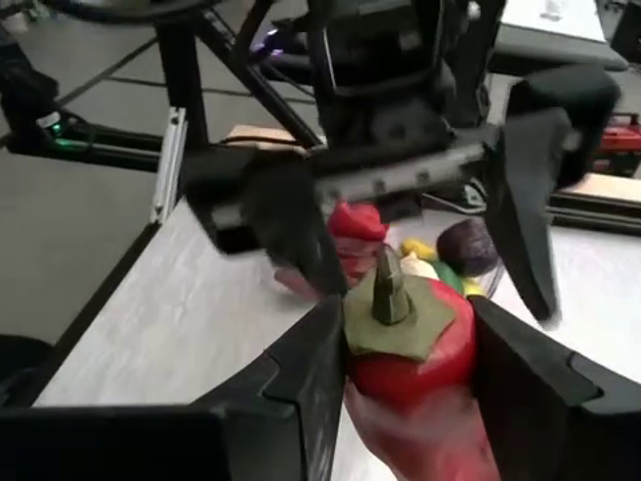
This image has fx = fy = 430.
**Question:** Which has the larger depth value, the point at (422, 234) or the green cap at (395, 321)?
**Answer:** the point at (422, 234)

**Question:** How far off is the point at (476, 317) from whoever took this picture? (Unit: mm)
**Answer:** around 92 millimetres

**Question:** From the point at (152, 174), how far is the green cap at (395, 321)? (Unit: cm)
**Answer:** around 64.0 centimetres

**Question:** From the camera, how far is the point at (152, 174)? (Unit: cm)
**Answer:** around 66.3 centimetres

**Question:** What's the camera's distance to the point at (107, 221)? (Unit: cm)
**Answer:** around 215.3 centimetres

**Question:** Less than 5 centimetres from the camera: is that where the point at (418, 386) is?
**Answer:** no

